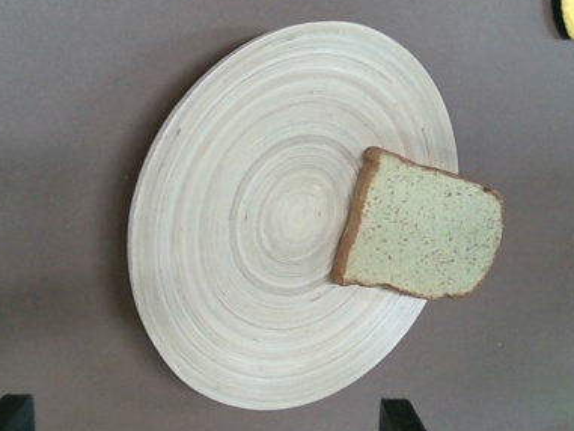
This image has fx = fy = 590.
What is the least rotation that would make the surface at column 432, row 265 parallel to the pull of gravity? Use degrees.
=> 73
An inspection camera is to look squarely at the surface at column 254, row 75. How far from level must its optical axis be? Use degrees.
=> 75
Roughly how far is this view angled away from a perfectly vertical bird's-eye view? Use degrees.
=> 39
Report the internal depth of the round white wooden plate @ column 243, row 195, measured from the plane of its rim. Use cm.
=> 2.4
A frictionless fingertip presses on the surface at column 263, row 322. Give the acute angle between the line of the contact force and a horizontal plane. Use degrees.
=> 78
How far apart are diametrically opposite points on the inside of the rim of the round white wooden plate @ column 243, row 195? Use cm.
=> 27.7
